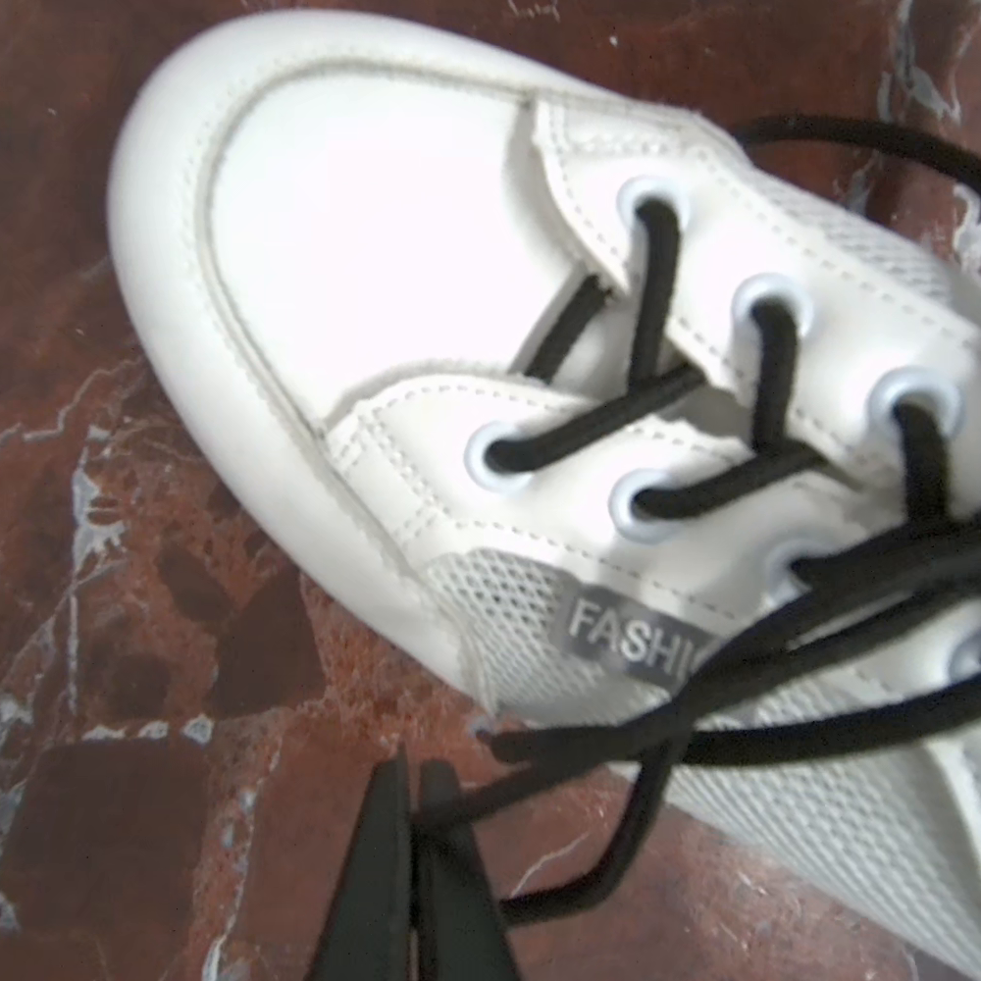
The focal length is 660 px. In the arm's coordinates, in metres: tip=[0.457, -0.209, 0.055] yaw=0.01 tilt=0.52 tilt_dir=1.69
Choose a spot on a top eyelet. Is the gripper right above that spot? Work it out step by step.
Top eyelet: at (646, 188)
Spot straight below the gripper: (424, 692)
Error right in the picture: about 0.031 m
Error up in the picture: about 0.079 m
Picture right, in the arm's axes = (cos(yaw), sin(yaw)) = (cos(0.01), sin(0.01)) = (1.000, 0.010)
Picture up, in the arm's axes = (-sin(yaw), cos(yaw)) = (-0.010, 1.000)
Move = error right * picture right + error up * picture up = 0.031 * (1.000, 0.010) + 0.079 * (-0.010, 1.000) = (0.030, 0.079) m
Goal = tip + move = (0.457, -0.209) + (0.030, 0.079) = (0.487, -0.130) m
Length of the move = sqrt(0.030^2 + 0.079^2) = 0.085 m
Lined up (within 0.02 m)? 0.085 >= 0.02, so no
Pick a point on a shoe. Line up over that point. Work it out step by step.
Shoe: at (757, 499)
Spot straight below the gripper: (424, 692)
Error right in the picture: about 0.043 m
Error up in the picture: about 0.041 m
Picture right, in the arm's axes = (cos(yaw), sin(yaw)) = (cos(0.01), sin(0.01)) = (1.000, 0.010)
Picture up, in the arm's axes = (-sin(yaw), cos(yaw)) = (-0.010, 1.000)
Move = error right * picture right + error up * picture up = 0.043 * (1.000, 0.010) + 0.041 * (-0.010, 1.000) = (0.043, 0.041) m
Goal = tip + move = (0.457, -0.209) + (0.043, 0.041) = (0.500, -0.168) m
Length of the move = sqrt(0.043^2 + 0.041^2) = 0.059 m
Lined up before moving (within 0.02 m)? 0.059 >= 0.02, so no
